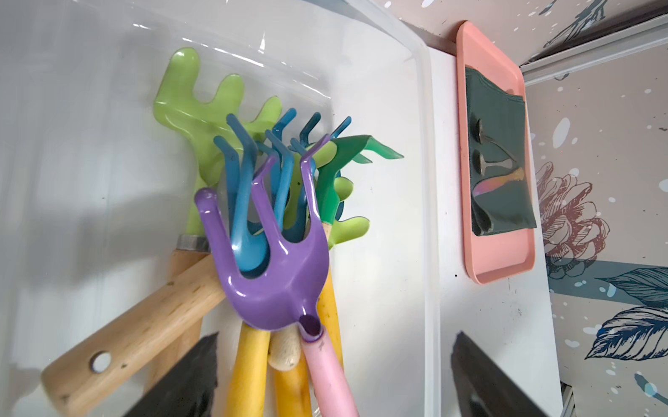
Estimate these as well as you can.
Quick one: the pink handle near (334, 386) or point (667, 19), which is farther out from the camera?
Point (667, 19)
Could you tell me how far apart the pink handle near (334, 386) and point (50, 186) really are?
About 18.8 centimeters
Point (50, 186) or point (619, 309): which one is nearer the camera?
Point (50, 186)
